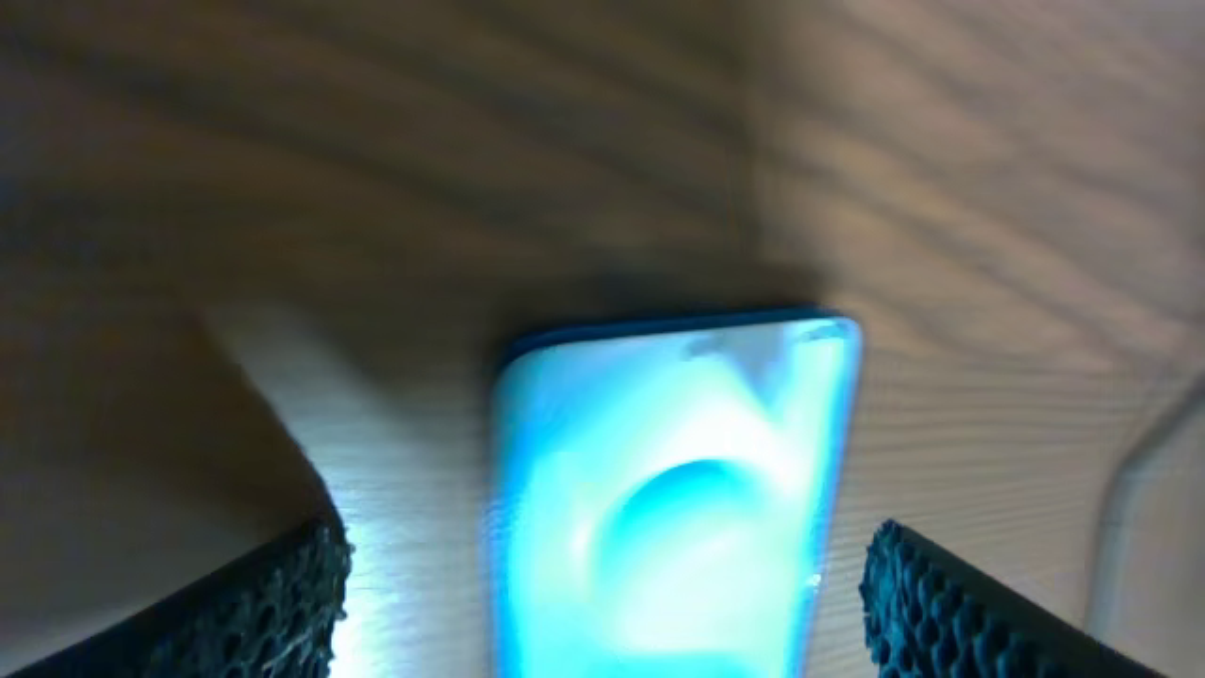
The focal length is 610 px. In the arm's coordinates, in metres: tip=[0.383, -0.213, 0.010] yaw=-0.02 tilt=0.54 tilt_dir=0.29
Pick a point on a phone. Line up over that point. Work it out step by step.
Phone: at (671, 420)
Spot straight below the gripper: (567, 517)
Error right in the image ≈ 0.020 m
Error up in the image ≈ 0.014 m
Image right, in the arm's axes = (cos(yaw), sin(yaw)) = (cos(-0.02), sin(-0.02)) = (1.000, -0.020)
Image up, in the arm's axes = (-sin(yaw), cos(yaw)) = (0.020, 1.000)
Move = error right * image right + error up * image up = 0.020 * (1.000, -0.020) + 0.014 * (0.020, 1.000) = (0.020, 0.014) m
Goal = tip + move = (0.383, -0.213) + (0.020, 0.014) = (0.403, -0.199) m
Length of the move = sqrt(0.020^2 + 0.014^2) = 0.024 m
Lined up before the move (within 0.02 m)? 0.024 >= 0.02, so no
